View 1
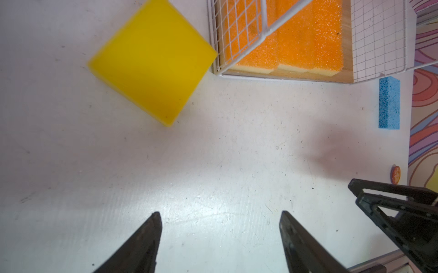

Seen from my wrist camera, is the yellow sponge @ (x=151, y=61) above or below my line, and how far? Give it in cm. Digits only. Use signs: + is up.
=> 8.1
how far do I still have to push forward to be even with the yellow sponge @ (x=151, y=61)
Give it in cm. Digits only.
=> 8.2
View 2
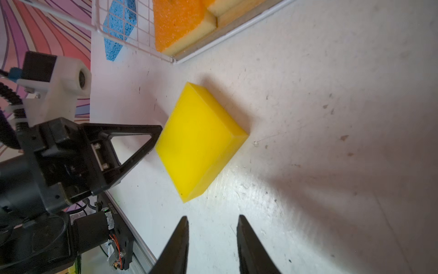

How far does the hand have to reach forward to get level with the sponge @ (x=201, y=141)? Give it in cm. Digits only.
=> 5.4
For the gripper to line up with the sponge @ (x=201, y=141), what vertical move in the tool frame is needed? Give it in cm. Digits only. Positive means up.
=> 2.4
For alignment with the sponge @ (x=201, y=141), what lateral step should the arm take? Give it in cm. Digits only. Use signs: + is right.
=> -0.6
